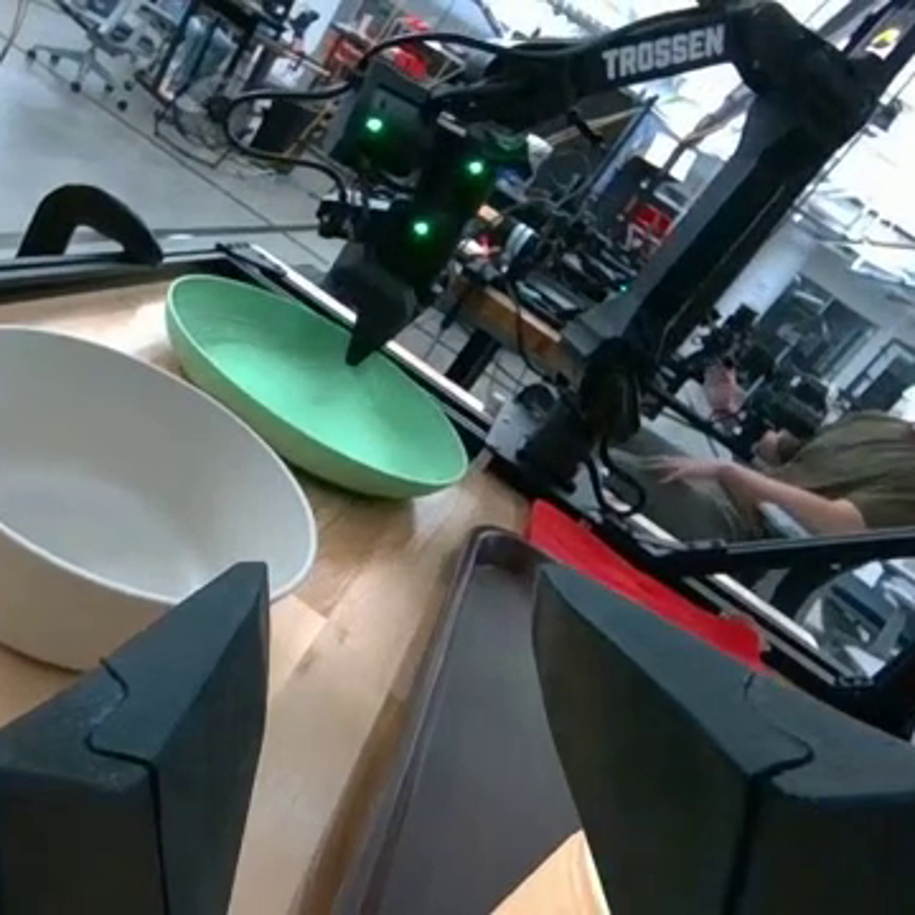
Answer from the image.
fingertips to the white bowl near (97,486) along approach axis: 10.7 inches
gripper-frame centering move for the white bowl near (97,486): 5.0 inches to the left, then 3.5 inches down
